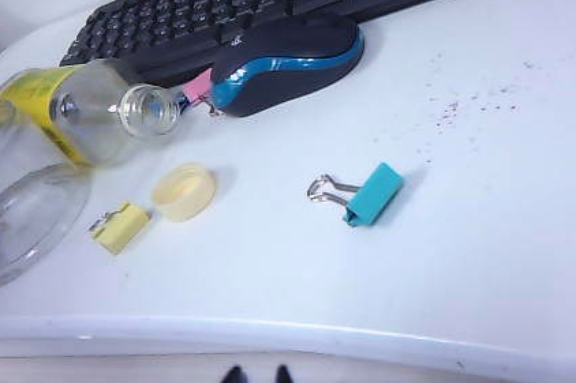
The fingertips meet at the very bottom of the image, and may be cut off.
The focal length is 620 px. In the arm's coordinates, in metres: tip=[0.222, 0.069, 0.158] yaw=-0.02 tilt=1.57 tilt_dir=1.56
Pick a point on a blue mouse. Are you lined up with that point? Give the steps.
Blue mouse: pixel (284, 59)
Spot straight below the gripper: below the image
Offset right in the image ~ -0.044 m
Offset up in the image ~ 0.250 m
Image right, in the arm's axes = (cos(yaw), sin(yaw)) = (cos(-0.02), sin(-0.02)) = (1.000, -0.020)
Image up, in the arm's axes = (-sin(yaw), cos(yaw)) = (0.020, 1.000)
Move = offset right * image right + offset up * image up = -0.044 * (1.000, -0.020) + 0.250 * (0.020, 1.000) = (-0.039, 0.251) m
New position = tip + move = (0.222, 0.069) + (-0.039, 0.251) = (0.183, 0.320) m
Distance to move = sqrt((-0.039)**2 + 0.251**2) = 0.254 m
Lined up (within 0.02 m)? 0.254 >= 0.02, so no
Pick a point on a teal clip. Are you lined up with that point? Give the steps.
Teal clip: pixel (363, 209)
Spot straight below the gripper: below the image
Offset right in the image ~ -0.012 m
Offset up in the image ~ 0.130 m
Image right, in the arm's axes = (cos(yaw), sin(yaw)) = (cos(-0.02), sin(-0.02)) = (1.000, -0.020)
Image up, in the arm's axes = (-sin(yaw), cos(yaw)) = (0.020, 1.000)
Move = offset right * image right + offset up * image up = -0.012 * (1.000, -0.020) + 0.130 * (0.020, 1.000) = (-0.009, 0.130) m
New position = tip + move = (0.222, 0.069) + (-0.009, 0.130) = (0.213, 0.199) m
Distance to move = sqrt((-0.009)**2 + 0.130**2) = 0.130 m
Lined up (within 0.02 m)? 0.130 >= 0.02, so no
